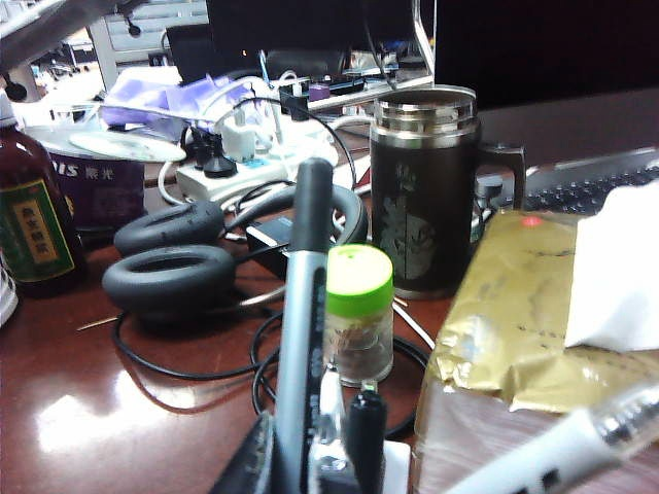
**Question:** What is the distance between the camera and pixel (503, 154)?
**Answer:** 33.6cm

**Question:** What is the distance between the camera and pixel (215, 102)?
**Answer:** 82.3cm

**Question:** What is the distance between the camera and pixel (442, 203)?
**Answer:** 34.1cm

**Question:** What is the distance between the camera and pixel (448, 412)?
**Answer:** 19.3cm

**Question:** What is the distance between the camera and pixel (619, 22)?
**Answer:** 39.2cm

